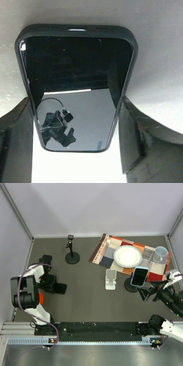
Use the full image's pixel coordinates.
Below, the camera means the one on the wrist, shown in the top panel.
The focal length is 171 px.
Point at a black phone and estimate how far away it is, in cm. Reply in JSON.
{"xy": [75, 61], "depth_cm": 11.0}
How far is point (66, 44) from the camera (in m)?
0.101
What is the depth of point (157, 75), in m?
0.130
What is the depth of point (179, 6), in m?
0.095
